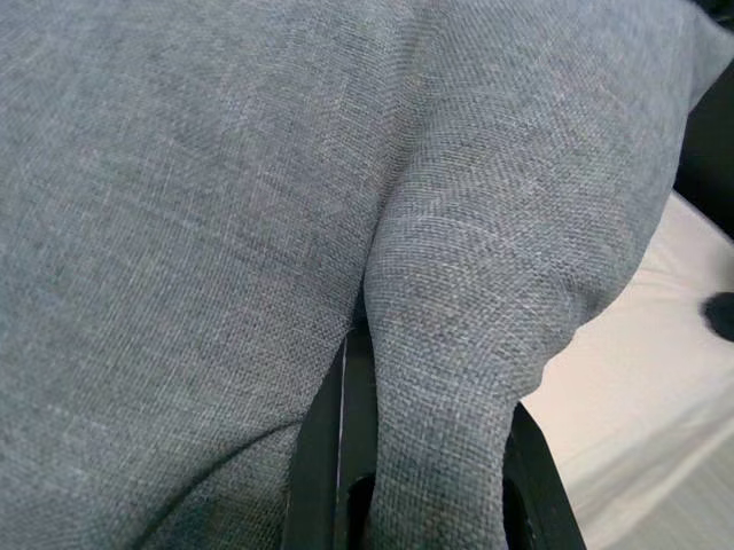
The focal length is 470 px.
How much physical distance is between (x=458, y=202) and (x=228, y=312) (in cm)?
4.6

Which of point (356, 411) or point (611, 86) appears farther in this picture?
point (611, 86)

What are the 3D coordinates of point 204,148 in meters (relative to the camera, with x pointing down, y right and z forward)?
(-0.023, -0.031, 0.088)

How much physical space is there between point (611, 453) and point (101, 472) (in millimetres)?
580

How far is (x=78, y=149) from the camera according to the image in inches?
3.26

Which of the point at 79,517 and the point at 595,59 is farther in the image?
the point at 595,59

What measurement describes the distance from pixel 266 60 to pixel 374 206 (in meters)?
0.039

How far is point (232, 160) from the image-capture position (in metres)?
0.090

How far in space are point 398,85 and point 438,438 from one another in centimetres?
7.9

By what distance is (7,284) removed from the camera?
0.252 feet

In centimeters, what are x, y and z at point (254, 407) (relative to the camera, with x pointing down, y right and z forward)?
(2.5, -2.0, 8.4)

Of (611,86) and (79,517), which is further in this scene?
(611,86)

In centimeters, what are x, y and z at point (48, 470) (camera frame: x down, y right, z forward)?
(3.0, -4.8, 7.0)

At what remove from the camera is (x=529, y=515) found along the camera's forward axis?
6.0 cm

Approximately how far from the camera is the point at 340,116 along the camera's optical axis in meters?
0.103

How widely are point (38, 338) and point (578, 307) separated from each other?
91 mm

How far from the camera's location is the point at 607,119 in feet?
0.316

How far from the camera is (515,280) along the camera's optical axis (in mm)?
74

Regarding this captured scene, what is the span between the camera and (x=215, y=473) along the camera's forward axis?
7.9 centimetres

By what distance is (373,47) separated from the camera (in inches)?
4.27
